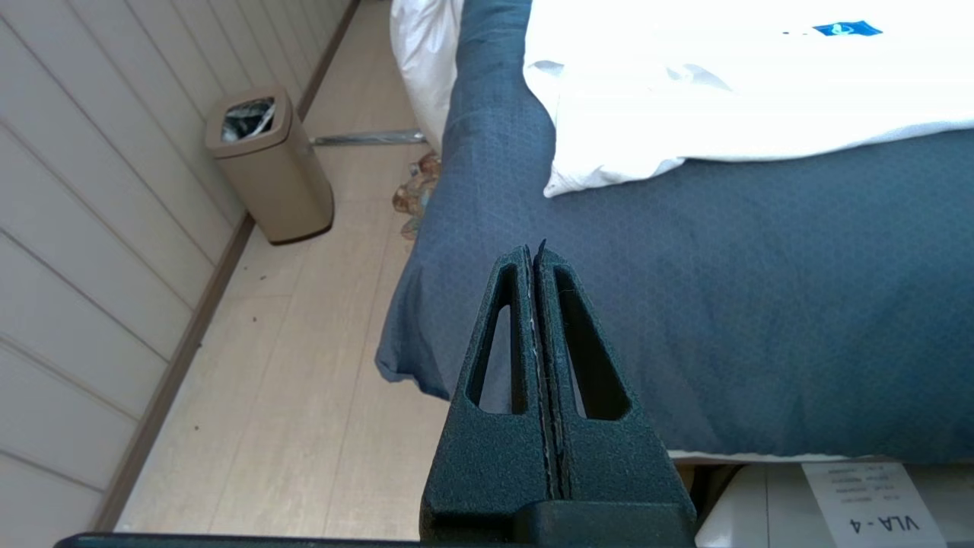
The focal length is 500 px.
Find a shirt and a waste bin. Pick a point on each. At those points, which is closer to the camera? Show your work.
Shirt: at (685, 100), depth ≈ 38.7 cm
Waste bin: at (265, 168), depth ≈ 123.3 cm
Comparison: 38.7 < 123.3
Closer: shirt
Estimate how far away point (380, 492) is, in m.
1.027
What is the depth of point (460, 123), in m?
0.471
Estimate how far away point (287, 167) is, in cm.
124.0
